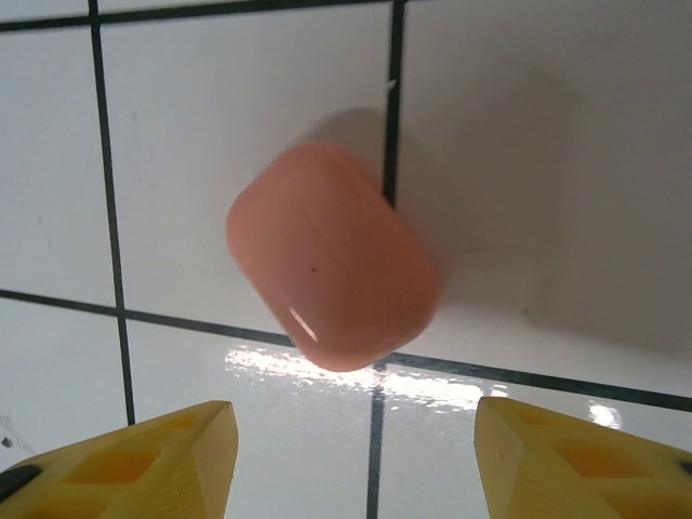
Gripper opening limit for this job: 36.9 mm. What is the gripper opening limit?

36.9 mm

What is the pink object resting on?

The pink object is resting on a white tiled surface.

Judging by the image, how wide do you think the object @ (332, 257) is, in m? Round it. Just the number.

0.06

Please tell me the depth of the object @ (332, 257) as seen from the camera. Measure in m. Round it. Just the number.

0.11

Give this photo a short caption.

Pink rounded object on white tiles

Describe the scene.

A smooth, pinkish rounded block lies on glossy white tiles with dark grout lines. Two yellow gripper fingers reach in from the bottom corners, and light reflects off the tiles near the object.

